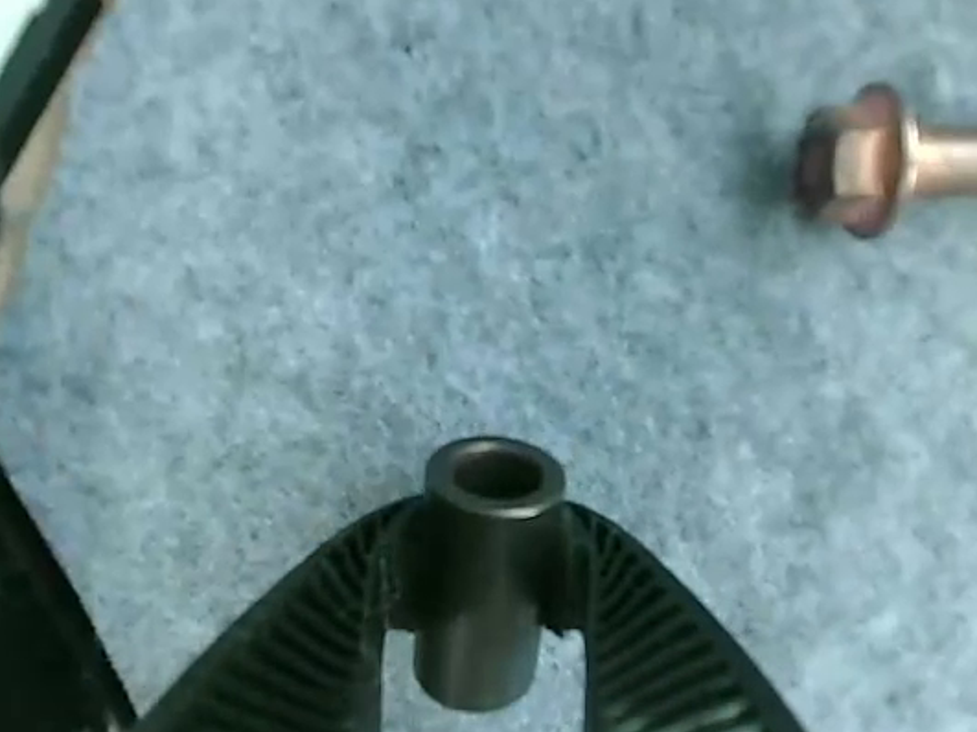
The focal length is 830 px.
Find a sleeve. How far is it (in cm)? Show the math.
Location: (479, 613)
Opposite edges: (472, 438), (490, 710)
Size in pixels = sqrt((490 - 472)^2 + (710 - 438)^2) = 273 px
Actual size: about 3.9 cm
Depth = focal length * actual size / size in pixels = 830 * 3.9 / 273 = 11.9 cm
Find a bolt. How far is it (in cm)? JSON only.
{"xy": [954, 164], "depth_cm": 11.1}
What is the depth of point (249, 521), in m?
0.13
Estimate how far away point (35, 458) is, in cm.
13.0
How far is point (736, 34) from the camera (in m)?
0.12
